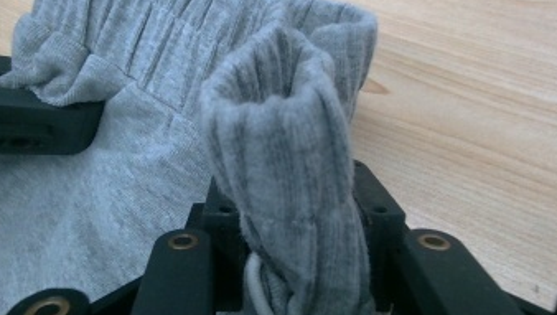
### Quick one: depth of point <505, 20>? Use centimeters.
14.1 centimeters.

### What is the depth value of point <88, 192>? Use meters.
0.118 meters.

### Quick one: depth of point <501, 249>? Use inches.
4.3 inches.

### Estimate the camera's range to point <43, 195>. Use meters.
0.125 meters.

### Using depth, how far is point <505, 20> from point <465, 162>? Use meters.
0.063 meters.

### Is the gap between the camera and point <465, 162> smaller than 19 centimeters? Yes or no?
Yes.

